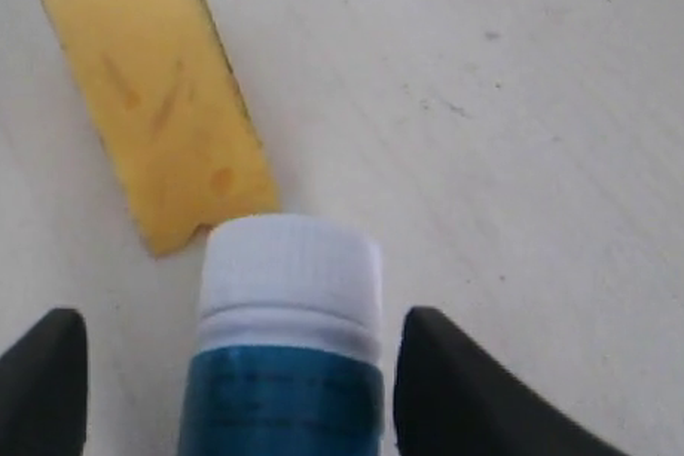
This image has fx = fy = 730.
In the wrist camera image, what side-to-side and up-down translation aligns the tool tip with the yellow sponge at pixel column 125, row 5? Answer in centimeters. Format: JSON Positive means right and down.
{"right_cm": -2.6, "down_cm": -4.8}
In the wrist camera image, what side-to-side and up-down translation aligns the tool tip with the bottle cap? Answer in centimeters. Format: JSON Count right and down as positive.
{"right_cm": 0.4, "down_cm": -1.6}
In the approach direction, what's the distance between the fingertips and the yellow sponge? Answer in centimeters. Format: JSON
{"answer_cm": 6.3}
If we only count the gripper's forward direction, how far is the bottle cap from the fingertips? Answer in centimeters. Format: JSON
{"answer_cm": 0.6}
